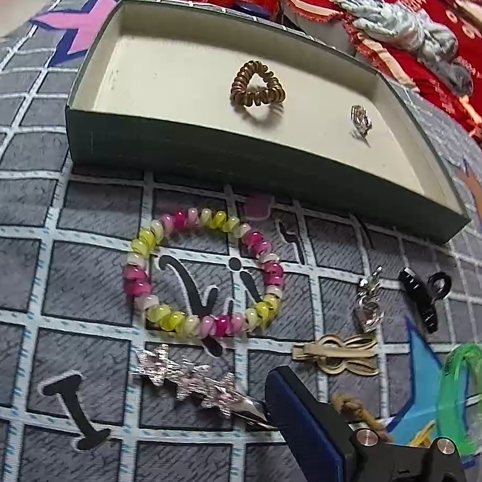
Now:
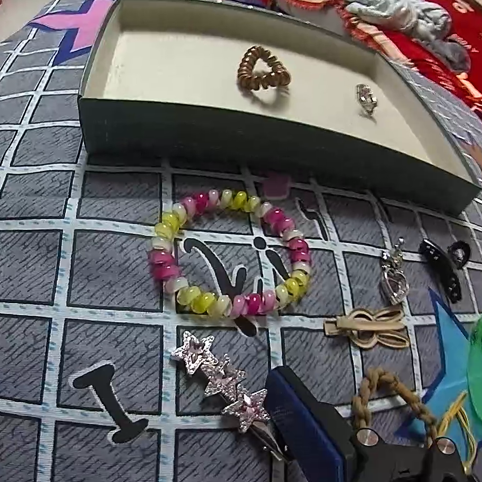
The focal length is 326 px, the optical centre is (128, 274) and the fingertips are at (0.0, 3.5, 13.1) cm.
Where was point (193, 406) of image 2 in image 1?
[155, 420]
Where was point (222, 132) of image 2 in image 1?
[208, 151]
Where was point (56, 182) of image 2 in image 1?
[39, 190]
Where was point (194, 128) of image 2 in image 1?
[180, 145]
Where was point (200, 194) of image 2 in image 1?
[179, 212]
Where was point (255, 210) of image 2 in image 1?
[234, 230]
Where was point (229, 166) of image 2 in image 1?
[212, 183]
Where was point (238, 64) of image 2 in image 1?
[233, 78]
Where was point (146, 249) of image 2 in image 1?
[121, 263]
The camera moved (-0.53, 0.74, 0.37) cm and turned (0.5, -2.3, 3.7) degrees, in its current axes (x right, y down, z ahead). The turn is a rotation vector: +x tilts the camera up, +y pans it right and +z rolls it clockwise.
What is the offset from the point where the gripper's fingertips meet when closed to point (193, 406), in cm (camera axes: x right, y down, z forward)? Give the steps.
In image 1: (155, 420)
Lens distortion: significant, but it mostly cancels in the depth
Without the rotation = (155, 420) rotated by (-0.5, 2.3, -3.7) degrees = (178, 422)
Parallax in y = 422 − 406 = 16 px
Pixels from centre = 422 − 274 = 148 px
Depth = (focal length × move down − pixels from centre × move ahead) / parallax = (326 × 0.74 − 148 × 0.37) / 16 = (241.24 − 54.76) / 16 = 186.48 / 16 = 11.7 cm
Right of the camera ≈ 2.5 cm
Down from the camera ≈ 5.1 cm
Offset = (right, down, depth) − fingertips = (2.5, 5.1, 11.7) − (0.0, 3.5, 13.1) = (2.5, 1.6, -1.4) cm
Between the fingers? maybe
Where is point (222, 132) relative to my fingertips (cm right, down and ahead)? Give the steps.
In image 1: (208, 151)
Lens distortion: too large to triangulate
Depth by eye ≈ 14.1 cm
Right of the camera ≈ 4.5 cm
Down from the camera ≈ -6.8 cm
Offset = (right, down, depth) − fingertips = (4.5, -6.8, 14.1) − (0.0, 3.5, 13.1) = (4.5, -10.3, 1.0) cm
Between the fingers? no
